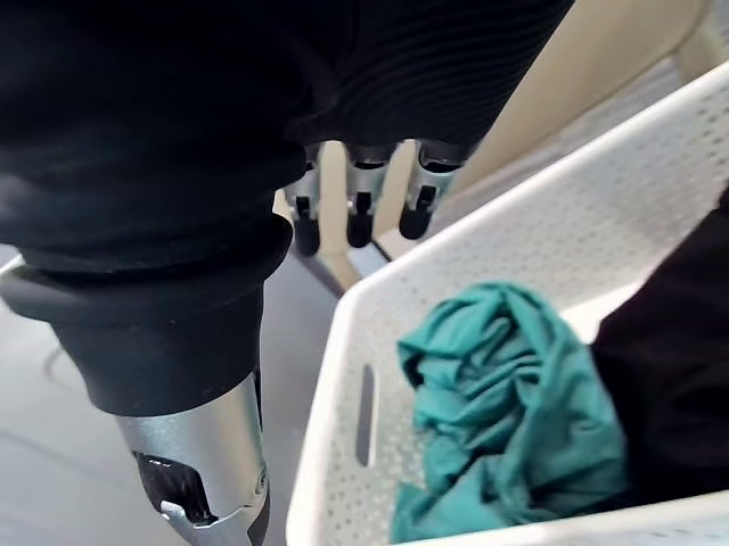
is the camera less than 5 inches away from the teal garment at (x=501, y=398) Nope
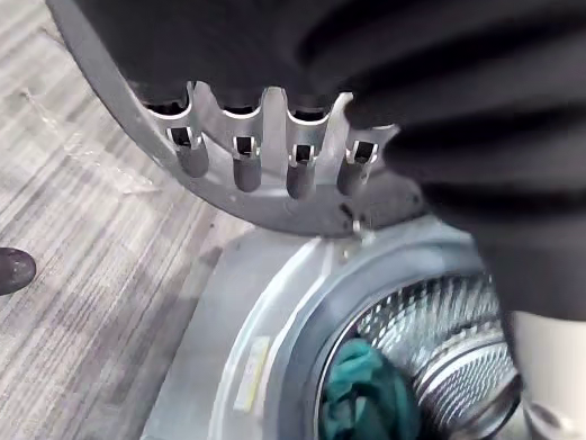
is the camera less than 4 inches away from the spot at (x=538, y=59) Yep
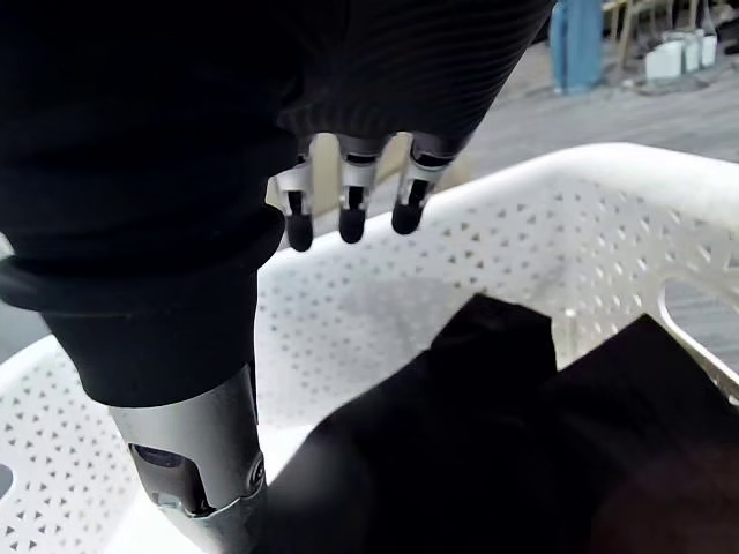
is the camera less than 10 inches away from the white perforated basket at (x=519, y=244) Yep
